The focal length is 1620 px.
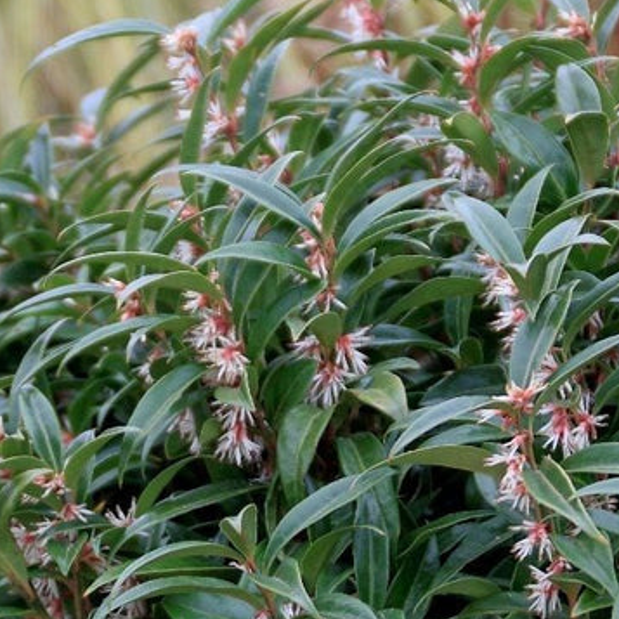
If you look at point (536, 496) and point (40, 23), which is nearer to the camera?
point (536, 496)

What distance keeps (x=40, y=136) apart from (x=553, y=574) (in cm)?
91

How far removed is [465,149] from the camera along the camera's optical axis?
135cm

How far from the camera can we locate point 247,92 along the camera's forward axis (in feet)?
4.91

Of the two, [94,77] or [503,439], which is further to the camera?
[94,77]

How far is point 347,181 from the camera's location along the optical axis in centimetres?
123

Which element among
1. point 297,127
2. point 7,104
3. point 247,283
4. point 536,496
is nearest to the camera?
point 536,496

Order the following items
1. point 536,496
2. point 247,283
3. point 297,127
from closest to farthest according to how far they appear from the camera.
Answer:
point 536,496 → point 247,283 → point 297,127

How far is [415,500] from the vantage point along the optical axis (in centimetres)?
130

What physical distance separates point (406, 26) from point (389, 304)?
3688mm

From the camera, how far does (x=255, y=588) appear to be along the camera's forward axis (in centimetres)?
119

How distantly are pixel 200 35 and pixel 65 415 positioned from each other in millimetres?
382

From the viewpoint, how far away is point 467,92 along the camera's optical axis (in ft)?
4.71

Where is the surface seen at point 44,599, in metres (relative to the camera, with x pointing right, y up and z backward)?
(-0.22, -0.24, -1.35)

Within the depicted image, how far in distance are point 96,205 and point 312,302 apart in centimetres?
49

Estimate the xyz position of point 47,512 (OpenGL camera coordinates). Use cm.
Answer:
(-21, -16, -130)

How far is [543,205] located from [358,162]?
18cm

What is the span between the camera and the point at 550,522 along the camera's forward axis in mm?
1133

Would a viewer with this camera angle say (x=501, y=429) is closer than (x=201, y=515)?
Yes

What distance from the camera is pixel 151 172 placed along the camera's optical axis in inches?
68.8

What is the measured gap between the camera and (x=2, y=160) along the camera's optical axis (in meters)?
1.81

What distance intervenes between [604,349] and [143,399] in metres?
0.35

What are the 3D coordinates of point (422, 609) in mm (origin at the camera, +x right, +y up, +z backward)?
(83, -221, -1199)
